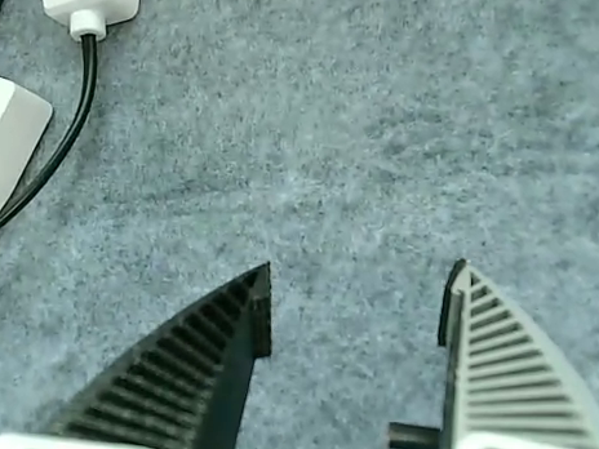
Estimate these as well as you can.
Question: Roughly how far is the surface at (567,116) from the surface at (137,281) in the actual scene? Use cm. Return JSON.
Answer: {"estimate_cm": 12.0}

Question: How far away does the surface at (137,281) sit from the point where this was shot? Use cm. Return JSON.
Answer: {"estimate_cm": 16.7}

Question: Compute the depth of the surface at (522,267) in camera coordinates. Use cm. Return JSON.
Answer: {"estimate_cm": 13.5}

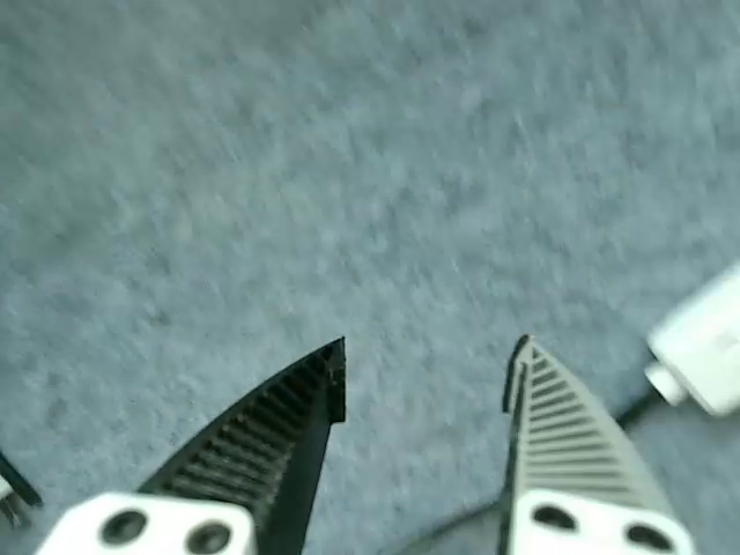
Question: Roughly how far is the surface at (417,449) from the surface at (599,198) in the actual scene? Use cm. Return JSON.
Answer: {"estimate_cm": 11.6}

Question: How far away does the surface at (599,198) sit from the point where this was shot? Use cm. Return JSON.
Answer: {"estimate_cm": 18.1}

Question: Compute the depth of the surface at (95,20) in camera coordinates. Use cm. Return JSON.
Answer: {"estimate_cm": 20.2}

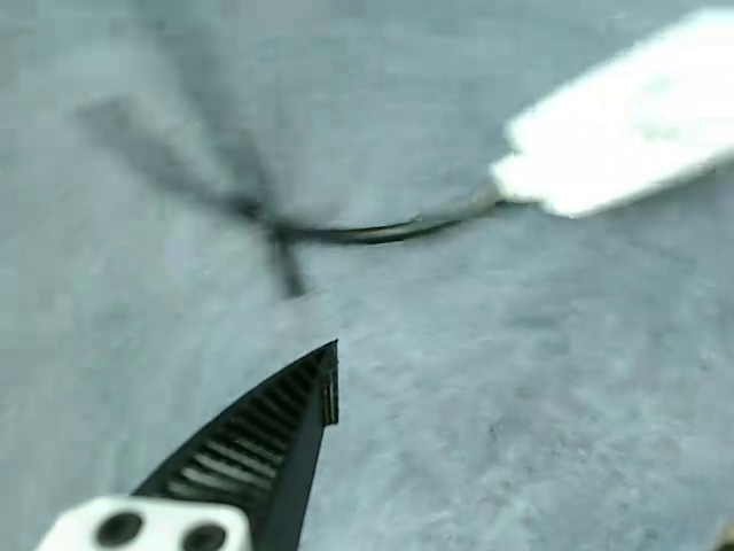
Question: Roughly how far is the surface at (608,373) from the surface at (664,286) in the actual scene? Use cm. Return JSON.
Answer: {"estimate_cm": 3.0}

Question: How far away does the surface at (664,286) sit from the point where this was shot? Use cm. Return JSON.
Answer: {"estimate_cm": 14.1}

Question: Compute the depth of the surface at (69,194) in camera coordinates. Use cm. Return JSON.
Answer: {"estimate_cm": 17.8}

